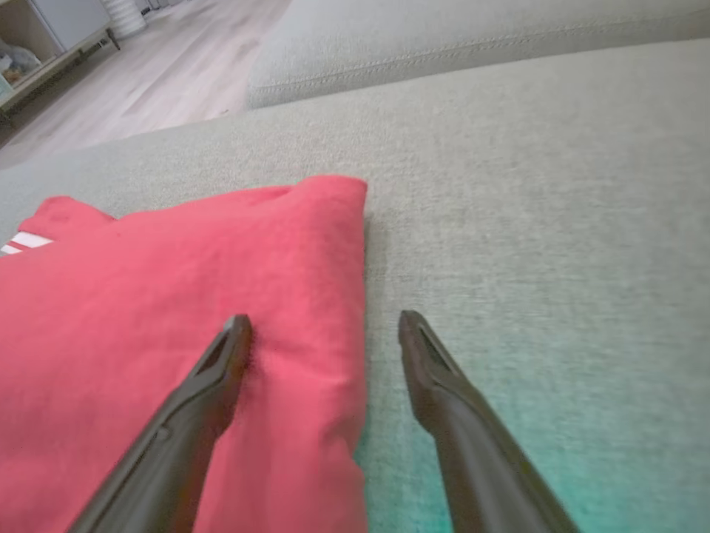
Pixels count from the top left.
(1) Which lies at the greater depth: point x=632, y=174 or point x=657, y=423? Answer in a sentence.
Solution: Between point x=632, y=174 and point x=657, y=423, the object deeper in the scene is point x=632, y=174.
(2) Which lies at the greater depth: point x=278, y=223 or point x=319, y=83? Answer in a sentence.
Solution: Between point x=278, y=223 and point x=319, y=83, the object deeper in the scene is point x=319, y=83.
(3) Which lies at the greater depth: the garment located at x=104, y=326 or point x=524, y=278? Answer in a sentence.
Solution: Between the garment located at x=104, y=326 and point x=524, y=278, the object deeper in the scene is point x=524, y=278.
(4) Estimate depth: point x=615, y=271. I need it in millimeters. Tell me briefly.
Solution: Point x=615, y=271 sits 127 mm from the camera.
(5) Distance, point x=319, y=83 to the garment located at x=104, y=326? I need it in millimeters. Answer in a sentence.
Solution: distance from point x=319, y=83 to the garment located at x=104, y=326 is roughly 407 mm
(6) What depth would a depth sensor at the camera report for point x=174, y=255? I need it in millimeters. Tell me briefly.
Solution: The camera is separated from point x=174, y=255 by 111 mm.
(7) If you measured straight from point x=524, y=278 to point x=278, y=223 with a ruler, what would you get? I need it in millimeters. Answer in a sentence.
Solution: A straight line from point x=524, y=278 to point x=278, y=223 would be 85 mm long.
